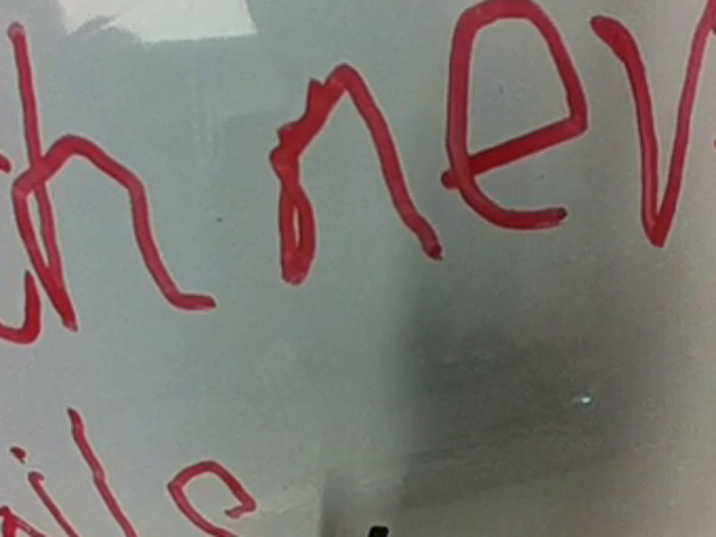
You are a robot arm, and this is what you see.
further back: the point at column 559, row 424 or the point at column 456, row 13 = point at column 559, row 424
the point at column 456, row 13 distance from the point at column 559, row 424 (inches) = 2.9
straight-line distance the point at column 551, row 32 to the point at column 51, row 378 (inches) = 4.0
